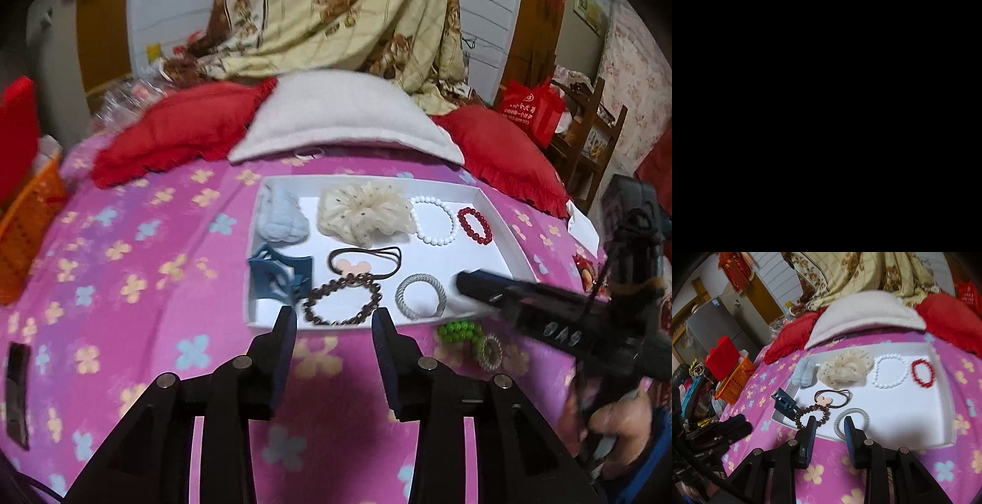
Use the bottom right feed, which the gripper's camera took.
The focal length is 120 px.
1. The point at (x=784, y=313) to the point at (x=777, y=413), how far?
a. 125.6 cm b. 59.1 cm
a
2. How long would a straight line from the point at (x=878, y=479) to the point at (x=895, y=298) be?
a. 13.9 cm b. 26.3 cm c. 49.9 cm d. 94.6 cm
c
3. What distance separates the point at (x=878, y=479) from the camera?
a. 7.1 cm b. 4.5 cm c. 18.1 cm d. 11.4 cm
b
